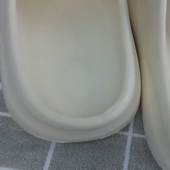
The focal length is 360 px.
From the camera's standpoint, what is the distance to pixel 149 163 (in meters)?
0.231

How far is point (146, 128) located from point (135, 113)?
0.013 m

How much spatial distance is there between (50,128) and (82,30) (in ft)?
0.296

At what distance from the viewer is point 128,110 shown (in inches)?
9.14

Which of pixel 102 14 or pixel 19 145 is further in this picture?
pixel 102 14

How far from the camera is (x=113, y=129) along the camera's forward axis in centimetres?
23.0

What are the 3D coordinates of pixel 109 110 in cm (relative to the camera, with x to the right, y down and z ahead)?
(1.5, 1.6, 22.4)

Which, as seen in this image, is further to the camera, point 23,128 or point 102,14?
point 102,14

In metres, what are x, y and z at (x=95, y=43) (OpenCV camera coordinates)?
(0.008, -0.031, 0.268)

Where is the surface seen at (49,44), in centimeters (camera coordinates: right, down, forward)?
(-2.5, -3.0, 26.8)

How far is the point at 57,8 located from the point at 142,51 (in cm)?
8.1

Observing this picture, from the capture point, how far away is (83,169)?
0.226m

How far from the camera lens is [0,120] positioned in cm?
24.7

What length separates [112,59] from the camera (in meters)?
0.253

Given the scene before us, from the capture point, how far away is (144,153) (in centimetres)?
23.5

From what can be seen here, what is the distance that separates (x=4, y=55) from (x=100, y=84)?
65 millimetres

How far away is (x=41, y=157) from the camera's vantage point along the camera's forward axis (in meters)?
0.231

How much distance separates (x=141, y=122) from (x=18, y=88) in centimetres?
8.6

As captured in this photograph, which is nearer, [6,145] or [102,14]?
[6,145]

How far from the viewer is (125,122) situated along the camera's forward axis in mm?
234

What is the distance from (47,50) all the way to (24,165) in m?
0.082
